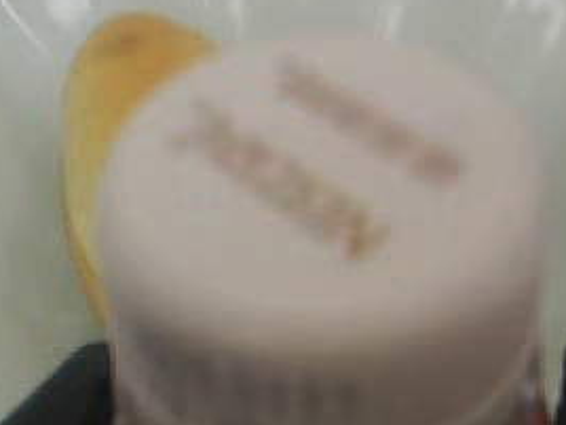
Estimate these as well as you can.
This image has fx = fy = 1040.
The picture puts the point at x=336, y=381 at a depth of 2.6 inches.
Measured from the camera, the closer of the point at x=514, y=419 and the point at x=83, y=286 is the point at x=514, y=419.
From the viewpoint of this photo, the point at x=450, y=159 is 2.8 inches away.
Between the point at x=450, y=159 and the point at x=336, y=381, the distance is 0.7 inches.
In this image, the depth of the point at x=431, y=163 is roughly 2.8 inches.
